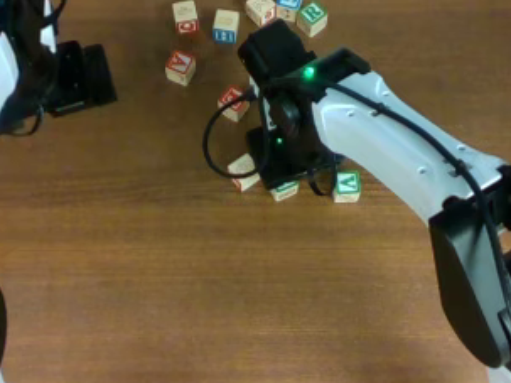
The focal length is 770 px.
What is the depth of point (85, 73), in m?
0.774
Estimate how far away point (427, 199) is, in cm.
54.9
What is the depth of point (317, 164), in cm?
84.3
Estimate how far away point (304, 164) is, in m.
0.823
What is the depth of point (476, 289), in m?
0.505
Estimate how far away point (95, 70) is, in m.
0.796
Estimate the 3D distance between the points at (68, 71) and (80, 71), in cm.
1.2
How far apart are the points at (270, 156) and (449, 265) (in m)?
0.345
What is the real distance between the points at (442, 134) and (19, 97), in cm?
39.5
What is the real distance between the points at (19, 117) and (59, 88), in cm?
5.0
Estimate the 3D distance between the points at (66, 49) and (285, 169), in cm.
26.2
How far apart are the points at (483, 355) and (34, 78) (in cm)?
44.7
